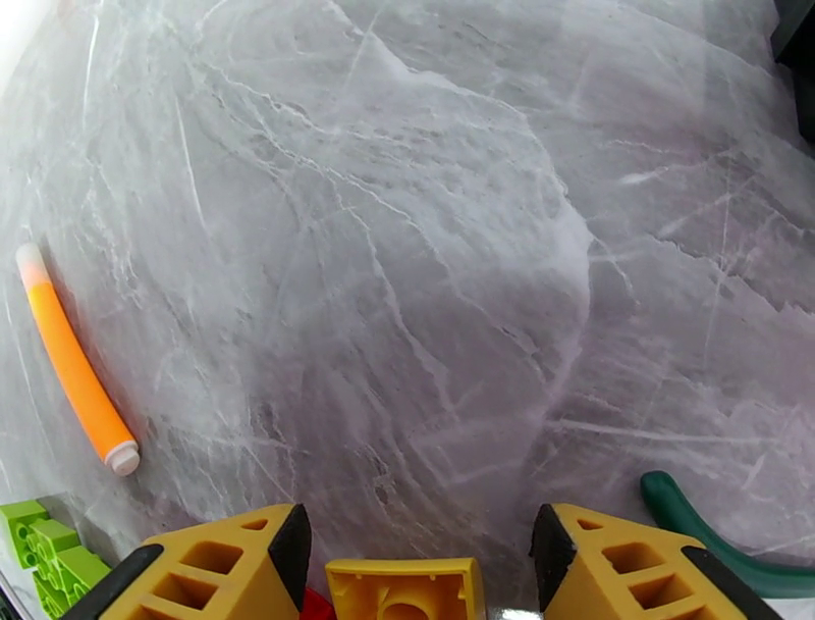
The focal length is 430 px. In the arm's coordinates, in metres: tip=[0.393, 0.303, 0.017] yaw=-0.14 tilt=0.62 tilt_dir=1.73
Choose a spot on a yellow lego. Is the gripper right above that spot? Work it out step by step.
Yellow lego: at (402, 589)
Where the gripper would land: (434, 514)
Offset right in the picture ≈ -0.003 m
Offset up in the picture ≈ -0.012 m
Picture right, in the arm's axes = (cos(yaw), sin(yaw)) = (cos(-0.14), sin(-0.14)) = (0.990, -0.140)
Picture up, in the arm's axes = (-sin(yaw), cos(yaw)) = (0.140, 0.990)
Move = offset right * picture right + offset up * picture up = -0.003 * (0.990, -0.140) + (-0.012) * (0.140, 0.990) = (-0.005, -0.011) m
New position = tip + move = (0.393, 0.303) + (-0.005, -0.011) = (0.388, 0.292) m
Length of the move = sqrt((-0.005)^2 + (-0.011)^2) = 0.012 m
Lined up (within 0.02 m)? 0.012 < 0.02, so yes
